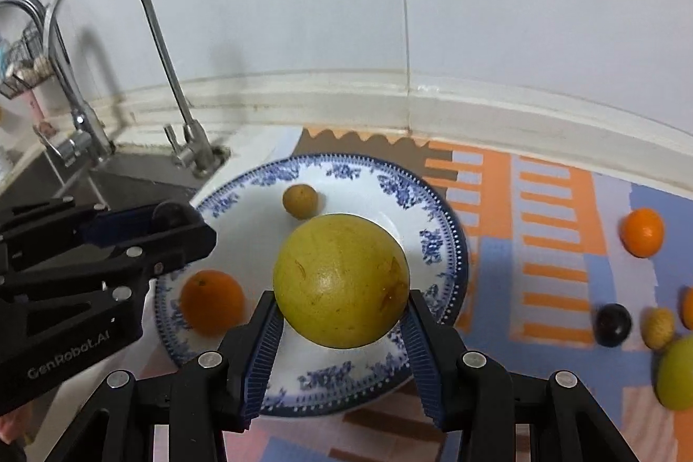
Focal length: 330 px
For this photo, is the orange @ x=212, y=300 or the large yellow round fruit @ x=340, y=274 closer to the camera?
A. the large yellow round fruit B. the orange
A
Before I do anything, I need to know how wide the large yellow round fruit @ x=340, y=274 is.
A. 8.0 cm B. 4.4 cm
B
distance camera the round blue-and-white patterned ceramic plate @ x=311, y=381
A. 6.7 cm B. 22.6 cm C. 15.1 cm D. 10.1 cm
C
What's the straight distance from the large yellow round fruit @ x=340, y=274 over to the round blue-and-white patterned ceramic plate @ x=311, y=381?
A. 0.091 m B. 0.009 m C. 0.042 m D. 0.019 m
A
